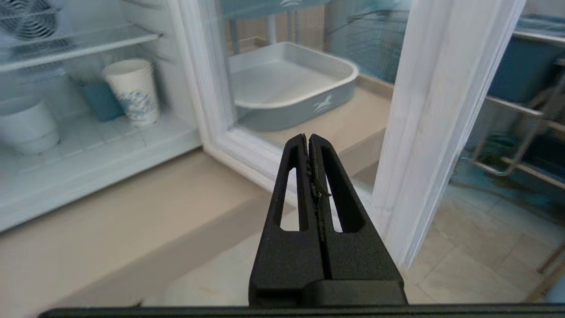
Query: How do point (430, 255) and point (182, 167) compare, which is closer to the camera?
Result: Point (182, 167), by the look of it.
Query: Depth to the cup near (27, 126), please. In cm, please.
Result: Maybe 43.3cm.
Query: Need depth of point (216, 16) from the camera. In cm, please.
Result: Estimated at 35.8cm.
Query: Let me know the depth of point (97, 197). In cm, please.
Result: Roughly 44.5cm.
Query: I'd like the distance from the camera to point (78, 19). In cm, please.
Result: Roughly 49.9cm from the viewpoint.
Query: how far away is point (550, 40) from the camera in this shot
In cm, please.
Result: Somewhere near 114.0cm.
